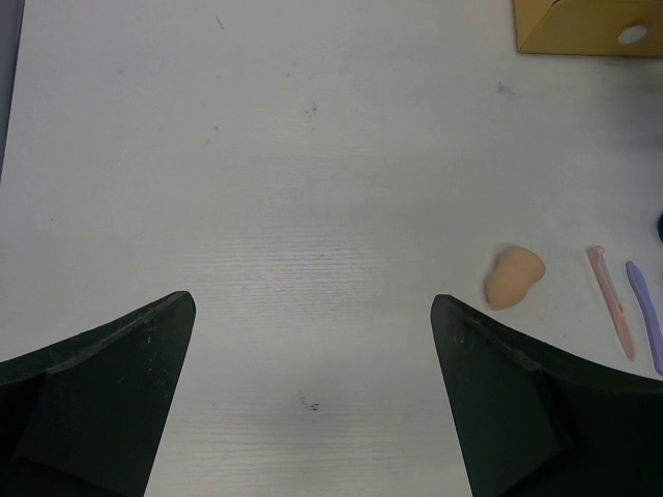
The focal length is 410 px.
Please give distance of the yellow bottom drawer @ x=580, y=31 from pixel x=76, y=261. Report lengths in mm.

502

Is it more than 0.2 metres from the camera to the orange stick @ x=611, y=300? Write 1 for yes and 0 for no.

1

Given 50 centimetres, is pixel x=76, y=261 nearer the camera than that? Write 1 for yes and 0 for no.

1

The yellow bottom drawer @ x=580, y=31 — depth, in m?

0.370

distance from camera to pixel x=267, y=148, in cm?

37.8

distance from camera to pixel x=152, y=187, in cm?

36.7

